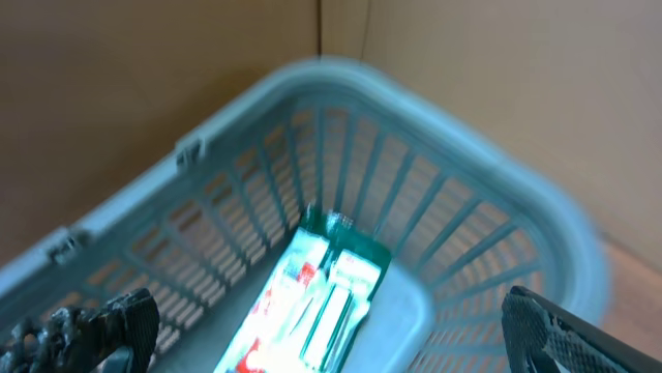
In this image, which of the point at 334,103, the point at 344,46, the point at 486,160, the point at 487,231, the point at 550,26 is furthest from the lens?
the point at 344,46

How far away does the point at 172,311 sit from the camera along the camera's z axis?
36.8cm

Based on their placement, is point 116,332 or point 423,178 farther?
point 423,178

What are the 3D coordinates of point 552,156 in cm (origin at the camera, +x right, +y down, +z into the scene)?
(33.7, -4.6, 50.7)

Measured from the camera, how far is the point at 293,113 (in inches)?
13.19

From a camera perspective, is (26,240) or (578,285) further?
(26,240)

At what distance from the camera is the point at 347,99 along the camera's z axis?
32.8cm

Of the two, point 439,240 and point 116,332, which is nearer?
point 116,332

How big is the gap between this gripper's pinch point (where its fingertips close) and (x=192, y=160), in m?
0.214

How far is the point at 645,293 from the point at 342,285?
455 mm

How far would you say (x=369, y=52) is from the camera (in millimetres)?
621

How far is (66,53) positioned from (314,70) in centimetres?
21.6

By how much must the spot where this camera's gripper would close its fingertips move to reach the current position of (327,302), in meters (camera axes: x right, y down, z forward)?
(-0.004, 0.114, 0.339)

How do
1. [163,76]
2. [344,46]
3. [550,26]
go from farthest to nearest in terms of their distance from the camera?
1. [344,46]
2. [550,26]
3. [163,76]

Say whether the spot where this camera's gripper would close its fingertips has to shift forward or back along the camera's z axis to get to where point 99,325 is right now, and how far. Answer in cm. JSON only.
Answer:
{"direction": "back", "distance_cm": 2.4}

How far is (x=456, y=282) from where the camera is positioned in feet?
1.230

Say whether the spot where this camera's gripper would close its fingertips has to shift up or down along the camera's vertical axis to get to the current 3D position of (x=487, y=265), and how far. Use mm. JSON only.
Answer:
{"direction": "down", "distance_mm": 41}

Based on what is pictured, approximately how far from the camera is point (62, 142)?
326 millimetres

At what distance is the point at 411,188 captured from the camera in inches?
13.74

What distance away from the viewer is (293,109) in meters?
0.330

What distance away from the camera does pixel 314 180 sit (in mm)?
434

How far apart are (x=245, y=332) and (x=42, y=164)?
28.3cm

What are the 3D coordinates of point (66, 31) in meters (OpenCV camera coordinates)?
(-0.222, -0.131, 0.279)

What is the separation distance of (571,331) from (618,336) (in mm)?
559

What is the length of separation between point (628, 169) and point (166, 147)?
0.606 m

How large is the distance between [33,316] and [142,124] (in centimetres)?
22.0

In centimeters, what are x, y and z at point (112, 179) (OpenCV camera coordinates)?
(-25.7, -0.9, 39.0)
